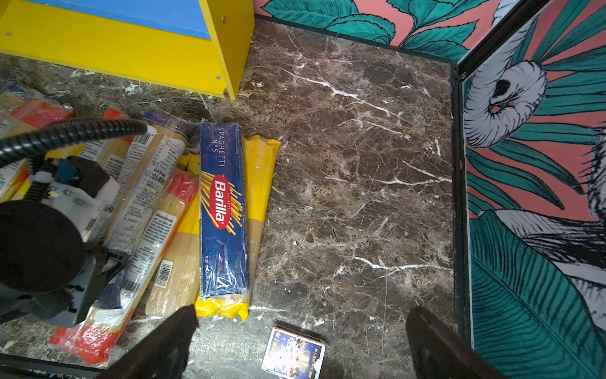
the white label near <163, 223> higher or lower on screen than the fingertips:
higher
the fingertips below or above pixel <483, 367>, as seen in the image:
above
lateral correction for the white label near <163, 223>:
left
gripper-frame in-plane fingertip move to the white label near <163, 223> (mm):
left 225, then down 104
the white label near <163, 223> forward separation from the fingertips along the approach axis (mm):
225
